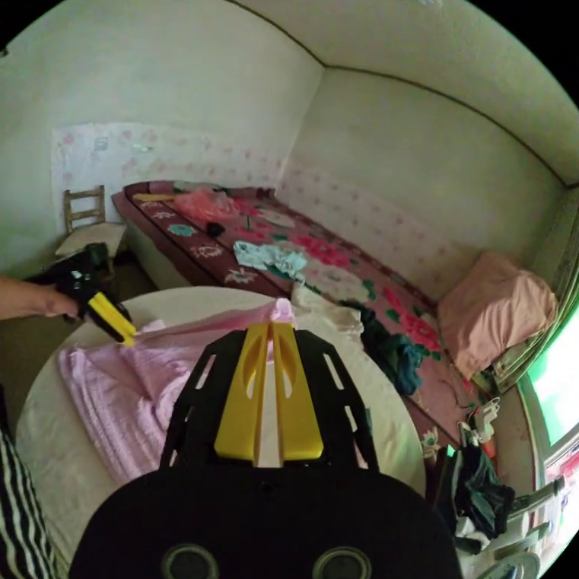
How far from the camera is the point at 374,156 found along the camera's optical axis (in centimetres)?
194.7

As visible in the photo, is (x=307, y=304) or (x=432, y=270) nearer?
(x=307, y=304)

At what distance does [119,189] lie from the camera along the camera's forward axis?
127.5cm

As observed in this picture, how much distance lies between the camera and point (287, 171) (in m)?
2.47

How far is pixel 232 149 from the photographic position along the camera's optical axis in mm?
1847

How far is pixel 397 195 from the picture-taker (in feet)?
6.33

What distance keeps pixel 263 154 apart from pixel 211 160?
0.64m

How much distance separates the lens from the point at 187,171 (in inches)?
64.94

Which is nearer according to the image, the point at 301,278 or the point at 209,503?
the point at 209,503

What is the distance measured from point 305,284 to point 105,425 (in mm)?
978

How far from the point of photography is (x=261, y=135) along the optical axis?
1.97m

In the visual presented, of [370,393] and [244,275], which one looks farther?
[244,275]

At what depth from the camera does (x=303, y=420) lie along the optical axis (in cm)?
6.2

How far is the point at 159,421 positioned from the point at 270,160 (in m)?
2.62

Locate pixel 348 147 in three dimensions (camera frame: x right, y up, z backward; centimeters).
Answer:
(66.1, 154.9, -206.0)

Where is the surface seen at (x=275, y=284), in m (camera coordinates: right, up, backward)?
(-0.061, 0.021, -0.958)

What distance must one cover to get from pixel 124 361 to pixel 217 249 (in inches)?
30.33

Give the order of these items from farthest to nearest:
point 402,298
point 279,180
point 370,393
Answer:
point 279,180 → point 402,298 → point 370,393

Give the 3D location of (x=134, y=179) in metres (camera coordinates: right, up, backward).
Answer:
(-1.191, 0.944, -1.323)

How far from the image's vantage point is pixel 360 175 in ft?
6.80

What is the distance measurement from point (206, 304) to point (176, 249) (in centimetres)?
54.8

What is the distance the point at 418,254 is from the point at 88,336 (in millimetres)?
2410

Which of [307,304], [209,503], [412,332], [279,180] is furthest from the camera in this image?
[279,180]
